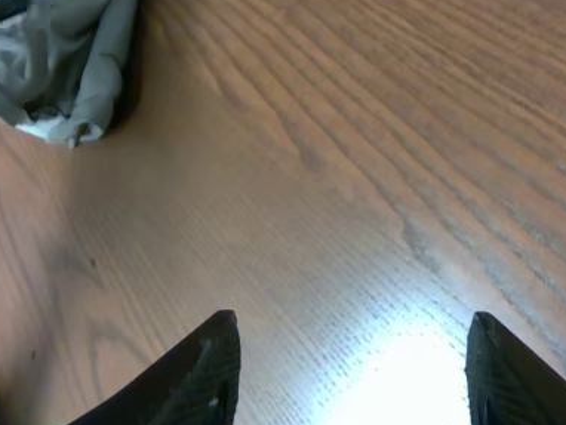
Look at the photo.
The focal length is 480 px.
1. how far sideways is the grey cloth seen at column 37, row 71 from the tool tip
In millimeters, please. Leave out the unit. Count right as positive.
-245
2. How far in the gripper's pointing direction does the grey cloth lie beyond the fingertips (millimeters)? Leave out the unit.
291
